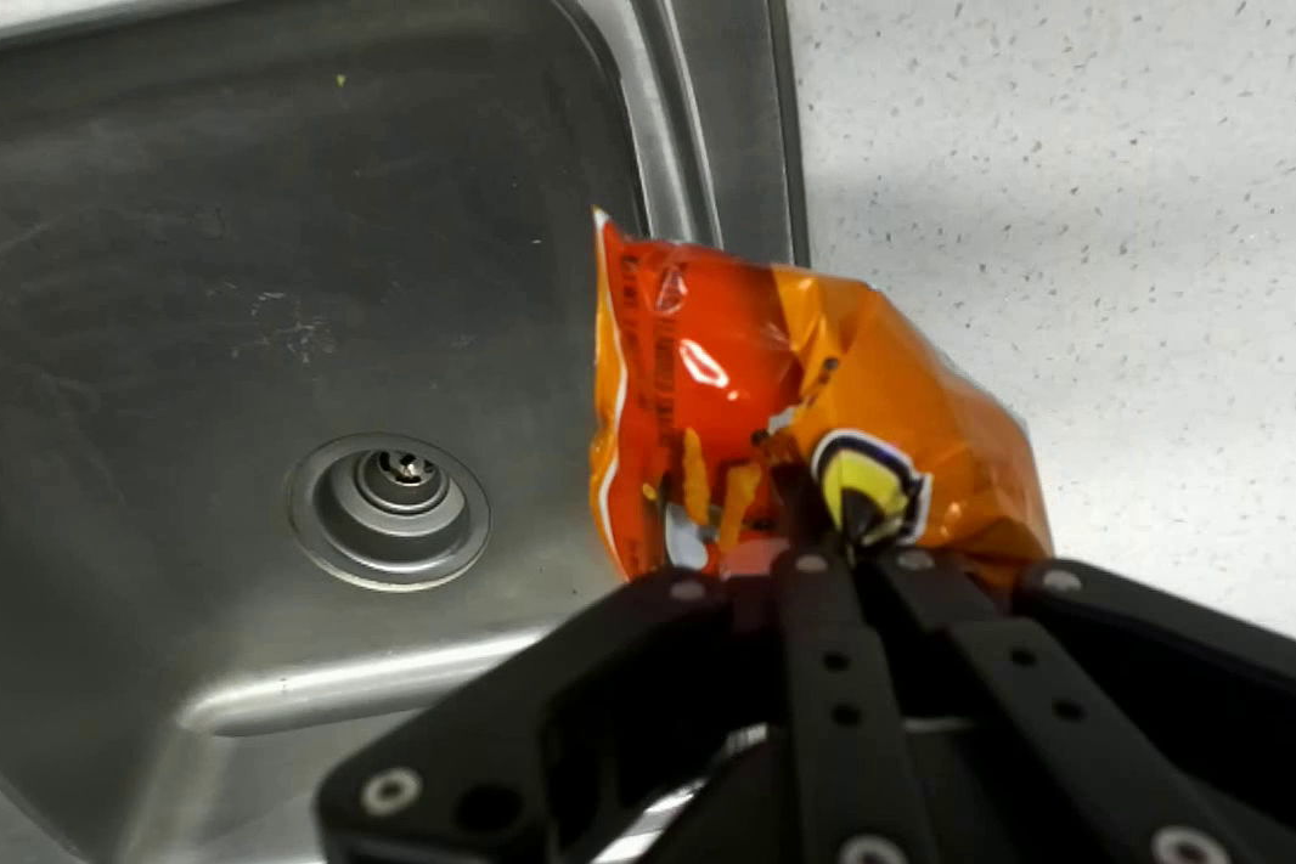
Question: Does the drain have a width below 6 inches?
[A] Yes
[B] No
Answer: [A] Yes

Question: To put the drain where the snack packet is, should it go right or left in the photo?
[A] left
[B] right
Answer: [B] right

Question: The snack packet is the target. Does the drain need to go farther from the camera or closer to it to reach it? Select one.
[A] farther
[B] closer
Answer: [B] closer

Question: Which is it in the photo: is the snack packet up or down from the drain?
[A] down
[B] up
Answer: [B] up

